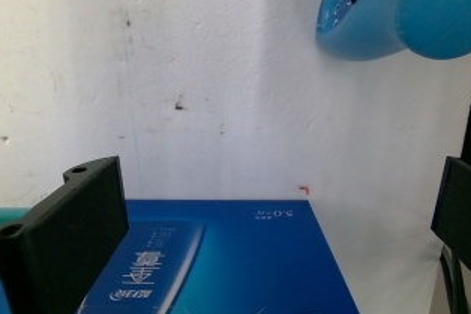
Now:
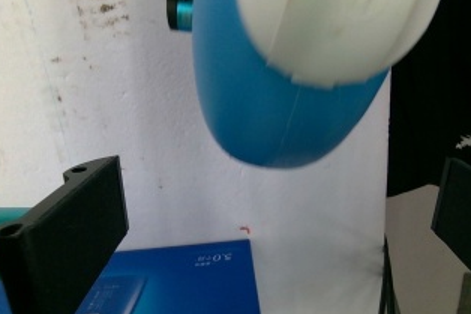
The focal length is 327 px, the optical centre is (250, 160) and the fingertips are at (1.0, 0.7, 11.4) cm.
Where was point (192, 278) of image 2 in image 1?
[254, 230]
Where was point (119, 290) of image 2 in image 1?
[177, 233]
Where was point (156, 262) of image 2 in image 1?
[212, 211]
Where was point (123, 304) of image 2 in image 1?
[185, 245]
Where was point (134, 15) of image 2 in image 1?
out of view
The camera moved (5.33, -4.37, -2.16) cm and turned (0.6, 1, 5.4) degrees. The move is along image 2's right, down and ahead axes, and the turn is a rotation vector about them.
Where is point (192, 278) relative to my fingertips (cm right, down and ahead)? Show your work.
In image 1: (254, 230)
Lens distortion: small
Without the rotation = (254, 230) rotated by (-0.6, -1, -5.4) degrees = (255, 233)
Parallax in x = 255 - 192 = 63 px
Pixels from centre = 255 - 250 = 5 px
Depth = (focal length × move right - pixels from centre × move ahead) / parallax = (327 × 5.33 - 5 × (-2.16)) / 63 = (1742.91 - (-10.8)) / 63 = 1753.71 / 63 = 27.8 cm
Right of the camera = (x - centre x) × depth / focal length = (192 - 250) × 27.8 / 327 = -4.9 cm
Down from the camera = (y - centre y) × depth / focal length = (278 - 160) × 27.8 / 327 = 10.0 cm
From the fingertips = (right, down, depth) - fingertips = (-4.9, 10.0, 27.8) - (1.0, 0.7, 11.4) = (-5.9, 9.3, 16.4) cm
Between the fingers? no
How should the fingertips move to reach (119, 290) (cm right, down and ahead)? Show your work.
In image 1: (177, 233)
Lens distortion: small
Without the rotation = (177, 233) rotated by (-0.6, -1, -5.4) degrees = (178, 244)
Parallax in x = 178 - 119 = 59 px
Pixels from centre = 178 - 250 = -72 px
Depth = (focal length × move right - pixels from centre × move ahead) / parallax = (327 × 5.33 - (-72) × (-2.16)) / 59 = (1742.91 - 155.52) / 59 = 1587.39 / 59 = 26.9 cm
Right of the camera ≈ -10.9 cm
Down from the camera ≈ 10.7 cm
From the fingertips = (right, down, depth) - fingertips = (-10.9, 10.7, 26.9) - (1.0, 0.7, 11.4) = (-11.9, 10.0, 15.5) cm
Between the fingers? no
